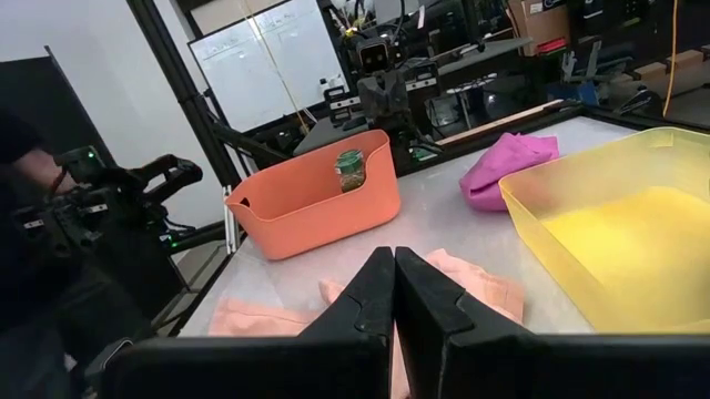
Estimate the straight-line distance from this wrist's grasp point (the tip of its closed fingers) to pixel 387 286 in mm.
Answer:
31

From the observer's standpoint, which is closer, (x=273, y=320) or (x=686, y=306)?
(x=686, y=306)

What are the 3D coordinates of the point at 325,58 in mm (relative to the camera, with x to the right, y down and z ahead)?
(-331, -1325, 3325)

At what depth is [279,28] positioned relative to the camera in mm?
3287

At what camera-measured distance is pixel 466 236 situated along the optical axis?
45.6 centimetres

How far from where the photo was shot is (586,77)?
2.926 metres

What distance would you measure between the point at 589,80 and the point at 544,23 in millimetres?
925

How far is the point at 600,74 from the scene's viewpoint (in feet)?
9.980

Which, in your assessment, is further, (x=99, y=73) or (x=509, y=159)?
(x=99, y=73)

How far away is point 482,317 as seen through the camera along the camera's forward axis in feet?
0.209

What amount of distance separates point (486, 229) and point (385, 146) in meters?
0.185

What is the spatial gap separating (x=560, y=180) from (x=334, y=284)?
281mm

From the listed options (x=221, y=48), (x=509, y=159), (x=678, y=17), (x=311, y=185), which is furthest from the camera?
(x=221, y=48)

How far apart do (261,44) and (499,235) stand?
11.212 ft

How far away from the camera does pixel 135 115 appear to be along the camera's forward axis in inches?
102.70

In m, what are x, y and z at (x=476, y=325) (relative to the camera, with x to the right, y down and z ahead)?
(0.019, 0.021, 0.061)

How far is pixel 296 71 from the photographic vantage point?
337.8 centimetres

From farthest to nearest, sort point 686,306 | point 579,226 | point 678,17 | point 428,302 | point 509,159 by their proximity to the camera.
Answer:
point 678,17
point 509,159
point 579,226
point 686,306
point 428,302

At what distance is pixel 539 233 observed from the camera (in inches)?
12.68

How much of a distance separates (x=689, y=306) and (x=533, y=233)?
12.4 centimetres

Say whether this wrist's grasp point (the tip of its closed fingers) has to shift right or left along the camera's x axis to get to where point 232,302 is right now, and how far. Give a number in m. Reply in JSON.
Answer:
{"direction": "left", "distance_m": 0.166}

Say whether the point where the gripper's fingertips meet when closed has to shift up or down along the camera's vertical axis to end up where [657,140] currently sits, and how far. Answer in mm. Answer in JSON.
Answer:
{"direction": "up", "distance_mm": 85}

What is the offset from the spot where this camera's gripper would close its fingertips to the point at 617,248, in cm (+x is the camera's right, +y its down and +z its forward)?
(23.3, 2.6, 23.2)

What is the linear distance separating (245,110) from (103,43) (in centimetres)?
124.3

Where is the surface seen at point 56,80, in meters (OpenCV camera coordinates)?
(-1.806, -0.719, 2.114)

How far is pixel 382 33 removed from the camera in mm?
589

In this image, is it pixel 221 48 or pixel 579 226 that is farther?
pixel 221 48
